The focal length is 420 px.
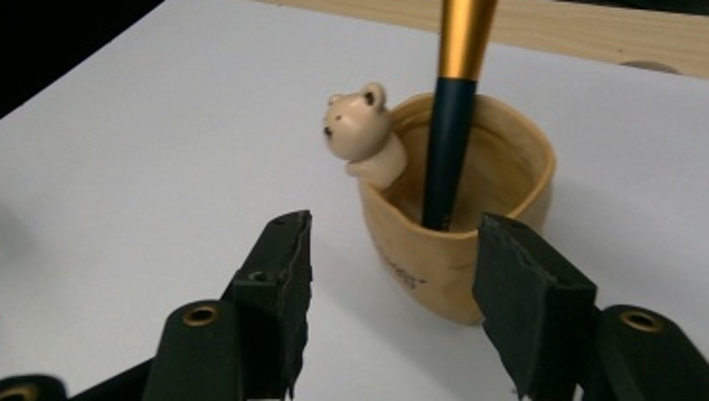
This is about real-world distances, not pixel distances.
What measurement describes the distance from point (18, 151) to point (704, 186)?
22.30 inches

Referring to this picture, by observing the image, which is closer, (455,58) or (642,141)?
(455,58)

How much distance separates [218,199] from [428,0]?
11.40 inches

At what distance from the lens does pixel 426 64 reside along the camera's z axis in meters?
0.33

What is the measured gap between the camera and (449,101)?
0.16 meters

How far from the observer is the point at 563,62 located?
0.29 metres

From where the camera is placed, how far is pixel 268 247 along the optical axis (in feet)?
0.28

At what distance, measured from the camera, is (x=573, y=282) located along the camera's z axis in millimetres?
70

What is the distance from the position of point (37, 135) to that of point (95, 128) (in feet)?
0.27

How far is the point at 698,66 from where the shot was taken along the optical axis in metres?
0.28

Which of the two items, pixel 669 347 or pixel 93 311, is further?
pixel 93 311

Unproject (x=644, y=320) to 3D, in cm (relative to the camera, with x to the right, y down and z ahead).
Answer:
(4.7, 1.9, 6.7)

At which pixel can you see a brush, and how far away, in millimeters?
(455,97), 162 millimeters

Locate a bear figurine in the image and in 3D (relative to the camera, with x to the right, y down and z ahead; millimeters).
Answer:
(359, 130), at (2, -25, 152)

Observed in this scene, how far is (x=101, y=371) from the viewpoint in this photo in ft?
0.78

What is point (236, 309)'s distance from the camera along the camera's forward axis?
70mm

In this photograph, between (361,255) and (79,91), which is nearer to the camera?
(361,255)

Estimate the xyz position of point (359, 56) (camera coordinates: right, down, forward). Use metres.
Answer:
(0.004, -0.120, 0.354)

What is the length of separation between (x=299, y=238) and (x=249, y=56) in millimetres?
357
